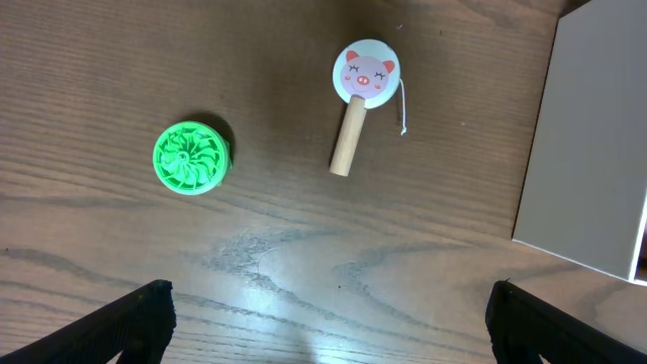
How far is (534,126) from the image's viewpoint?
269mm

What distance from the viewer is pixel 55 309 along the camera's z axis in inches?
9.92

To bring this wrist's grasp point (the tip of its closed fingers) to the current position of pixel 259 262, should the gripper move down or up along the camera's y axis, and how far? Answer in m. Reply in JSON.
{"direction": "down", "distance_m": 0.029}

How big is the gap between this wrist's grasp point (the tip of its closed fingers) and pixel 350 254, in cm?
17.2

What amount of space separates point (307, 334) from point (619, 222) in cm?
22.1

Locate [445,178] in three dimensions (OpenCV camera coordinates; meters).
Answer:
(0.097, -0.003, 0.267)

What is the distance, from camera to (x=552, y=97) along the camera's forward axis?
0.26m

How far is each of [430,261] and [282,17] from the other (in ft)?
0.74

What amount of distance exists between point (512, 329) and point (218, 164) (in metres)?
0.20

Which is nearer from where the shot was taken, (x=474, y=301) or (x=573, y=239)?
(x=573, y=239)

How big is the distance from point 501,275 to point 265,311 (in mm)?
198

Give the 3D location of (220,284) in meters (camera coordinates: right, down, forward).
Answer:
(-0.083, 0.081, 0.259)

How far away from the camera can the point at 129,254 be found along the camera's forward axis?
0.831ft

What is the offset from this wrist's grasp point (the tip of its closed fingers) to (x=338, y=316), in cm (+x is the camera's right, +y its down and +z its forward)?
(1.1, 7.5, 17.1)

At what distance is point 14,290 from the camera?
24.9 cm

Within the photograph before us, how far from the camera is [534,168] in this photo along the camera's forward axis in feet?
0.86

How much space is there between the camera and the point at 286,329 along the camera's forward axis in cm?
26.4

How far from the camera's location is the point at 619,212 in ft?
0.59

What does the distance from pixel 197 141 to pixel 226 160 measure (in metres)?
0.02

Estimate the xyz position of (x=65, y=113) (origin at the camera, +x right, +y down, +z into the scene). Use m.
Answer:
(-0.197, -0.052, 0.245)

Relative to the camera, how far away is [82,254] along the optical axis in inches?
9.88

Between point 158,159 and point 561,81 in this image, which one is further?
point 561,81

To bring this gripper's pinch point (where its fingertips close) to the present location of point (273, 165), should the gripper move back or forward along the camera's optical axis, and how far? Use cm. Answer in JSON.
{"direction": "forward", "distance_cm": 16.2}

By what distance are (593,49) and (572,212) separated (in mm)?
114
